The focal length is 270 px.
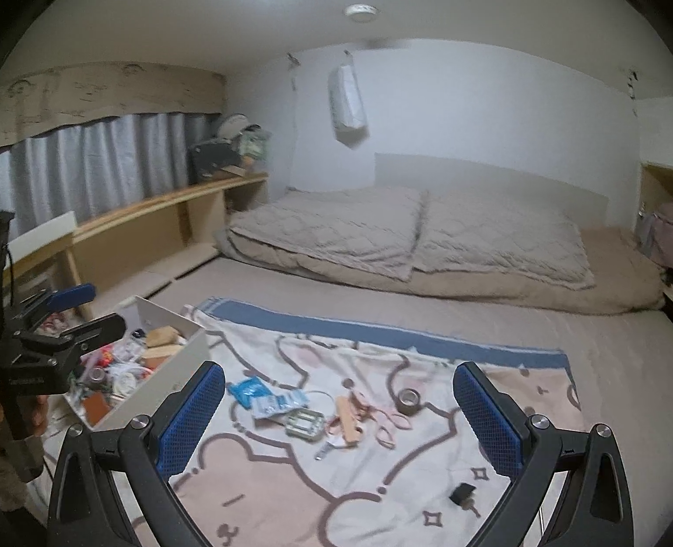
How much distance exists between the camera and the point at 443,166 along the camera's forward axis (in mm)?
1015

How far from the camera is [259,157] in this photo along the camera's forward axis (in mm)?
1194

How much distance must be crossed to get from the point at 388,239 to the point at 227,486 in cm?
79.6

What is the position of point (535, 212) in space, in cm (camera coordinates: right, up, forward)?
(73.9, 23.9, 78.6)

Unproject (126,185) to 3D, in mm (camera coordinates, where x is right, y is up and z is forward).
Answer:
(-864, 374, 819)

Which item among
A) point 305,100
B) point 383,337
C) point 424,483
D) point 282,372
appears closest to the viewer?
point 424,483

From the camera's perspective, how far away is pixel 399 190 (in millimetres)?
1038

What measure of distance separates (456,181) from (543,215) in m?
0.397

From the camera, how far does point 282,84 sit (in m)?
1.090

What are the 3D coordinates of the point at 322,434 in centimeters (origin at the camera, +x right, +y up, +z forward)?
(-2.3, -25.2, 37.0)

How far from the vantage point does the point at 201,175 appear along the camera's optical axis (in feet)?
3.888

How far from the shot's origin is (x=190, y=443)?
6.8 cm

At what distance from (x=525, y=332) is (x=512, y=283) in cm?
19.0

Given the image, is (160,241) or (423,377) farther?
(160,241)

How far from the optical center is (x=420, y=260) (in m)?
0.827

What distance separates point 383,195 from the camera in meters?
1.029

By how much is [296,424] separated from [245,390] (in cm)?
12.6

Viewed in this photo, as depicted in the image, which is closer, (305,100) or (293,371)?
(293,371)

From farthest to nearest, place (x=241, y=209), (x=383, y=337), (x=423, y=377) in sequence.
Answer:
(x=241, y=209) → (x=383, y=337) → (x=423, y=377)

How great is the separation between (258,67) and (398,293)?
4.364 ft

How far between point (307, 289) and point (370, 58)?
1.043m

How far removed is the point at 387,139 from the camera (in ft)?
3.469

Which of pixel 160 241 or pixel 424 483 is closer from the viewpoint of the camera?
pixel 424 483
